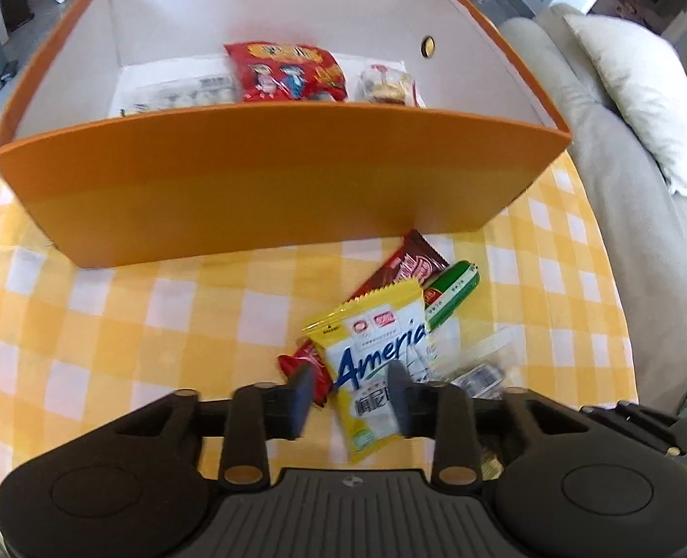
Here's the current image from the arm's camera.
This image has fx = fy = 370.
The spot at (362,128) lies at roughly 14.0 cm from the camera.
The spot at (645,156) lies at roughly 44.7 cm from the camera.
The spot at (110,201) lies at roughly 13.9 cm from the camera.
